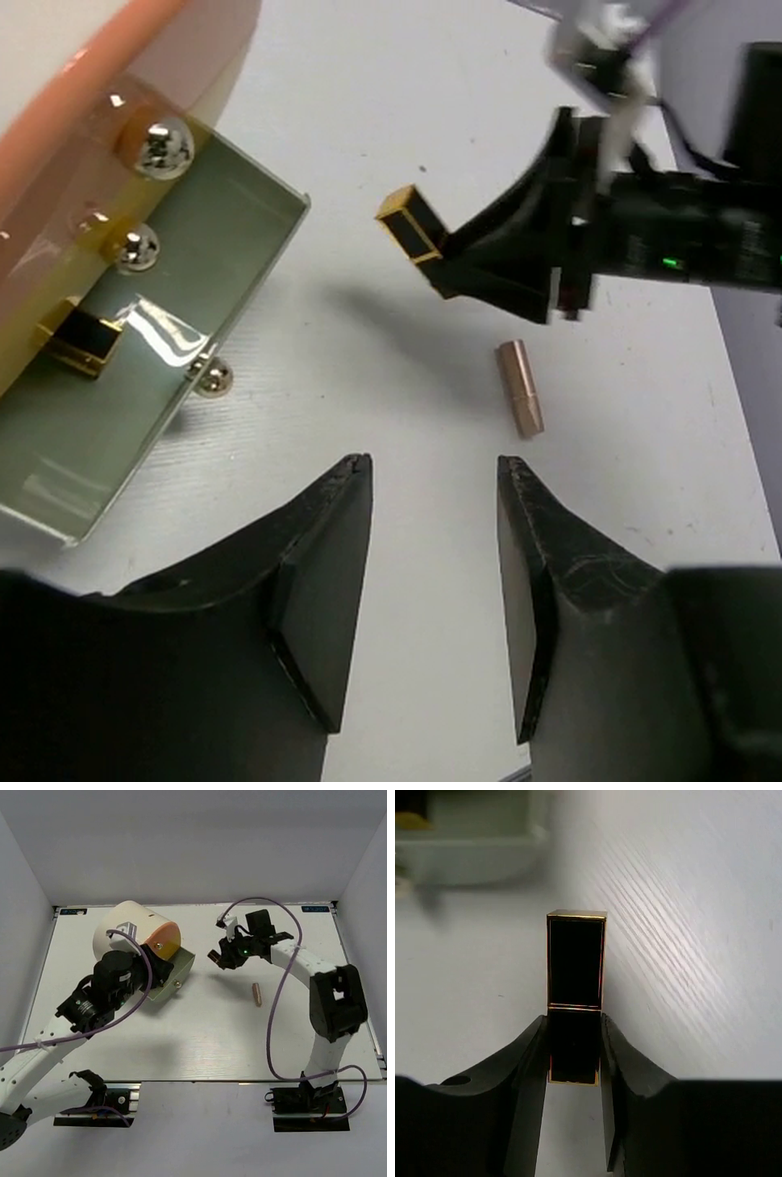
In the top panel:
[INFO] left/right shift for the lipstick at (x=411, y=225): Left by 0.9 inches
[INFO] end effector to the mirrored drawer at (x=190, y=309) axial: 6.1 inches
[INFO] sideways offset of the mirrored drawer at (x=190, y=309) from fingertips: Left by 5.1 inches
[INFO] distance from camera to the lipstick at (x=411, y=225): 14.7 inches
